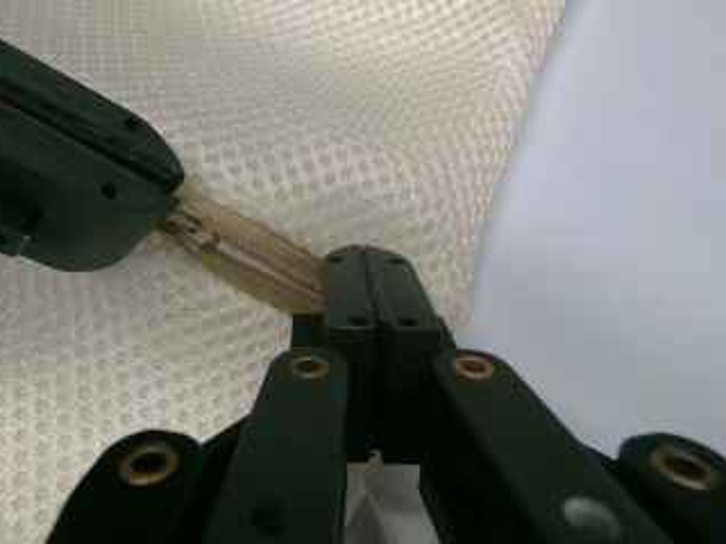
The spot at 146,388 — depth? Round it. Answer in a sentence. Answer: The distance between the lens and the spot at 146,388 is 10 cm.
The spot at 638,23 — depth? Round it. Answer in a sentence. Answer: The distance between the lens and the spot at 638,23 is 17 cm.
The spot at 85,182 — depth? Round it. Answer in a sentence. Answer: The distance between the lens and the spot at 85,182 is 8 cm.
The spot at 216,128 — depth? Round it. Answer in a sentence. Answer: The distance between the lens and the spot at 216,128 is 12 cm.
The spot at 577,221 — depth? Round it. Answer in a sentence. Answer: The distance between the lens and the spot at 577,221 is 14 cm.
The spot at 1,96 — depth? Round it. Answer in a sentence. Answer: The distance between the lens and the spot at 1,96 is 7 cm.
